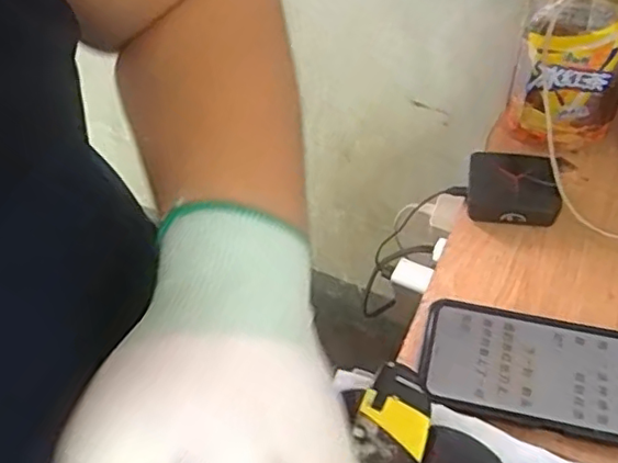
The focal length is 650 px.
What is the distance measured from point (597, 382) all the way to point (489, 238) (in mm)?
143

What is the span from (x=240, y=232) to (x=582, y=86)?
0.378 metres

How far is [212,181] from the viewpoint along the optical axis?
0.275 meters

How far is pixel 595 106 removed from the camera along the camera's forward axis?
52.3cm

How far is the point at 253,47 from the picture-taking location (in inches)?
12.38

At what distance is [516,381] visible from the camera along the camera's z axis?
18.15 inches

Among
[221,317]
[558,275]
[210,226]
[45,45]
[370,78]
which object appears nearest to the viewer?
[221,317]

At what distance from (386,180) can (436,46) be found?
0.886 feet

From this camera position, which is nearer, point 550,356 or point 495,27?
point 550,356

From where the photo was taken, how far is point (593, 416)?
1.452 feet

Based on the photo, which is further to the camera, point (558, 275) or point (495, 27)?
point (495, 27)

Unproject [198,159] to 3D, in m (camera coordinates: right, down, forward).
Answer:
(-0.046, -0.031, 0.277)

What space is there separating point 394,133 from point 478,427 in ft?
1.728

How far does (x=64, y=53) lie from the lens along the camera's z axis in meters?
0.315

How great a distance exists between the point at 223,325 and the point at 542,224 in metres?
0.397

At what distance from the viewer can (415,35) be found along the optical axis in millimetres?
677

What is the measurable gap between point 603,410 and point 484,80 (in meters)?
0.380

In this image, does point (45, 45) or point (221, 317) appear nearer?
point (221, 317)

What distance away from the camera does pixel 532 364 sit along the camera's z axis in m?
0.466

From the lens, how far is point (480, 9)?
593 mm

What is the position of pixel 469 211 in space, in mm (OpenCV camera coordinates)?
(138, -18, 547)

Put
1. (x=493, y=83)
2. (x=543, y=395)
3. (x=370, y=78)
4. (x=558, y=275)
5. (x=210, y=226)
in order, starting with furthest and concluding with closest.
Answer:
(x=370, y=78) → (x=493, y=83) → (x=558, y=275) → (x=543, y=395) → (x=210, y=226)

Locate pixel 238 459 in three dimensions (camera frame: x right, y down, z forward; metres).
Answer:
(-0.018, 0.060, 0.182)
